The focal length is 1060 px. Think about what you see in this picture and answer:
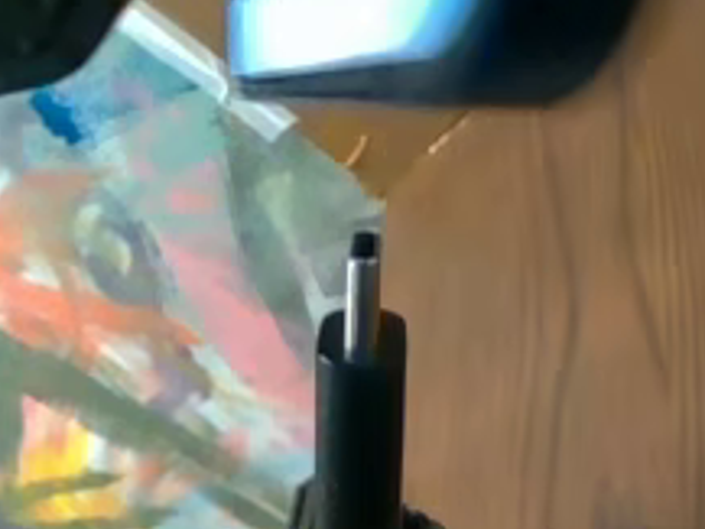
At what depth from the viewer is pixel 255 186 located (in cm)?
98.4

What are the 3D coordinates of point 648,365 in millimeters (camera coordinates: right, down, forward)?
(132, 45, 477)

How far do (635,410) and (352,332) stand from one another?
405 mm

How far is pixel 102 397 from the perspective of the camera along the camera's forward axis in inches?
47.16

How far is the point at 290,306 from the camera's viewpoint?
3.506 feet

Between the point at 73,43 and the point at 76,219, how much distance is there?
0.852 meters

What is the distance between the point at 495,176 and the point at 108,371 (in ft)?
1.932

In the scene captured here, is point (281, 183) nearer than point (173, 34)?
No

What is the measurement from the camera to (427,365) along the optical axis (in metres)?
0.659

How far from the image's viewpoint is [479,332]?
63.3 cm

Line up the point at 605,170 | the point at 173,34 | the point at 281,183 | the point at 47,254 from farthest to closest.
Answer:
the point at 47,254 > the point at 281,183 > the point at 173,34 > the point at 605,170

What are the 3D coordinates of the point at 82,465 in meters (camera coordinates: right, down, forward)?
(-0.327, 0.243, 1.279)

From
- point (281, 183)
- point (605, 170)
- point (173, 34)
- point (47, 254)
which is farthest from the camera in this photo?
point (47, 254)

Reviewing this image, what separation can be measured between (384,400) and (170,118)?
0.896 m

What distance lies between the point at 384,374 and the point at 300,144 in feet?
2.862

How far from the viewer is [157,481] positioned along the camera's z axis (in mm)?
1276

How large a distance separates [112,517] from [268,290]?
1.491ft

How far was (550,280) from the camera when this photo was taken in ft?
1.966

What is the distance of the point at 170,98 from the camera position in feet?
3.083

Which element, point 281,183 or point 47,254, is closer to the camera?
point 281,183

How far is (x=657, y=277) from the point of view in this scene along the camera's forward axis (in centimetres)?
51.3

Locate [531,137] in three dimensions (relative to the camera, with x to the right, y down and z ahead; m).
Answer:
(0.126, -0.090, 0.747)

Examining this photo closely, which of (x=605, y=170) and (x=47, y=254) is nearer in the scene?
(x=605, y=170)
